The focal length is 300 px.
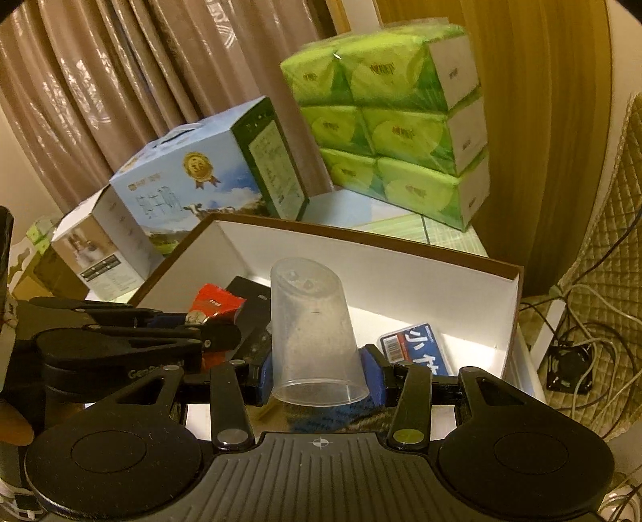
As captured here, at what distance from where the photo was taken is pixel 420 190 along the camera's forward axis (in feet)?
1.195

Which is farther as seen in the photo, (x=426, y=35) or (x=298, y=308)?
(x=426, y=35)

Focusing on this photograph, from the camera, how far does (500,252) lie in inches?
24.35

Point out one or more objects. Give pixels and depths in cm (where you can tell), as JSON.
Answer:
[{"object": "candy packet", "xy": [213, 307], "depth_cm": 20.0}, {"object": "blue-labelled pack", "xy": [417, 349], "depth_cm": 24.8}, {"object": "clear plastic cup", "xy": [313, 333]}, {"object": "small white carton", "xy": [92, 249], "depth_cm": 42.4}]

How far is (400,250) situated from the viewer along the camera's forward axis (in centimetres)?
22.6

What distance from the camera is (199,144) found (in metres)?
0.323

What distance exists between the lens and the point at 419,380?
0.083 meters

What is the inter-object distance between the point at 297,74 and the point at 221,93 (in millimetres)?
936

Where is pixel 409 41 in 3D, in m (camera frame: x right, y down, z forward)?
(0.083, -0.220, 0.206)

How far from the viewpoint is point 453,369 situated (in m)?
0.254

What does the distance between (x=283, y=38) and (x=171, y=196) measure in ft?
3.238

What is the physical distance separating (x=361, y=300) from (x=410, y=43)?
0.875 feet

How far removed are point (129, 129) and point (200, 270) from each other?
4.182 feet

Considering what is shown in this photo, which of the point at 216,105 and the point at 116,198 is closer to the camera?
the point at 116,198

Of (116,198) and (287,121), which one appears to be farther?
(287,121)

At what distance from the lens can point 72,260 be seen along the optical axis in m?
0.427

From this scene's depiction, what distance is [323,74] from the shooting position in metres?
0.324

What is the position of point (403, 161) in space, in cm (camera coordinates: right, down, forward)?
(10.6, -15.0, 35.6)
